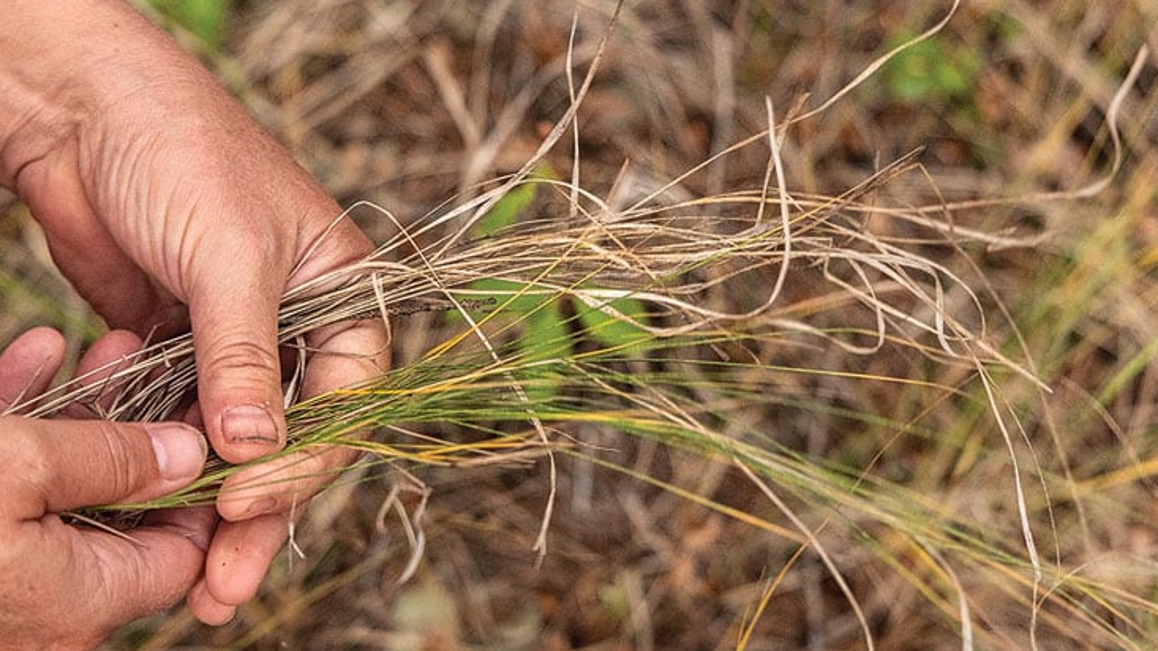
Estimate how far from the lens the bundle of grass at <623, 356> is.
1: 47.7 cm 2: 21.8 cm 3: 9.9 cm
1
